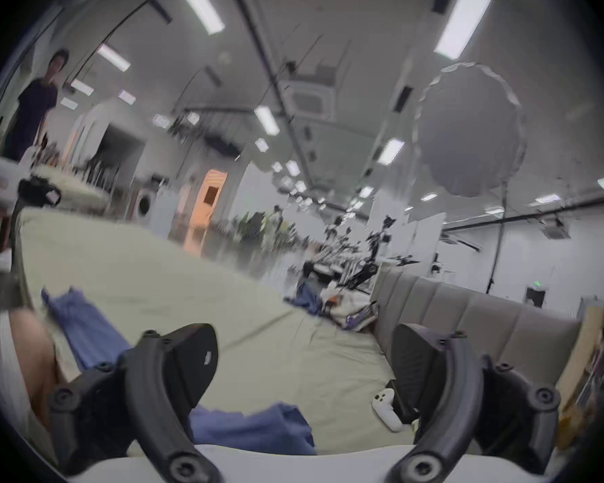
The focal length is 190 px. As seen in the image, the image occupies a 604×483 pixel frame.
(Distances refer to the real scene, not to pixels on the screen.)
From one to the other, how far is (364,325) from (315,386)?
0.523 meters

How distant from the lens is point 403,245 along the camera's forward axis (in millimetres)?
3637

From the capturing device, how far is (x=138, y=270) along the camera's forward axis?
73.0 centimetres

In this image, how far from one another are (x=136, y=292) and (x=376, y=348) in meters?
1.035

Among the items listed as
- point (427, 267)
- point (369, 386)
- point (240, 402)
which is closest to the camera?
point (240, 402)

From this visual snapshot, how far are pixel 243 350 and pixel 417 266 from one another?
2.890m

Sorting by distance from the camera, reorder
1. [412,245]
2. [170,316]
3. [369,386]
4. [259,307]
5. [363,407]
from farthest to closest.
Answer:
[412,245] → [259,307] → [170,316] → [369,386] → [363,407]

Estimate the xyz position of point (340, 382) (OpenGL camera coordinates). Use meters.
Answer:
(0.113, -0.420, -0.471)

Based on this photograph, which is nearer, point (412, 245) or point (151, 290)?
point (151, 290)

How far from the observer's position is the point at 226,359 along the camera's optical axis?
17.40 inches

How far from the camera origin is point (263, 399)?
0.337 m

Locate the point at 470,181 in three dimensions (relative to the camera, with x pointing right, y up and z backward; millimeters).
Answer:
(948, 336, -787)

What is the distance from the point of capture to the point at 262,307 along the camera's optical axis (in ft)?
3.200

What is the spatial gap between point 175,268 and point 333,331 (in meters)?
0.983

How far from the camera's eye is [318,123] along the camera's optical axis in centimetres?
369.1

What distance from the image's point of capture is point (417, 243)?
296.3 centimetres

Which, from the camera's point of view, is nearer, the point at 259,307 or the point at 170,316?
the point at 170,316

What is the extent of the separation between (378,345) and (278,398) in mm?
630

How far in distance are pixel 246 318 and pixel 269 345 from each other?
0.662 feet

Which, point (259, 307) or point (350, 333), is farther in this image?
point (259, 307)

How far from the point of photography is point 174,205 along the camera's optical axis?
295.1 centimetres

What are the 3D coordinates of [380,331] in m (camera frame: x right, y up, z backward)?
(0.376, -0.433, -0.817)

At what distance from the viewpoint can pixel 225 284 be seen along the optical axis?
1138 mm
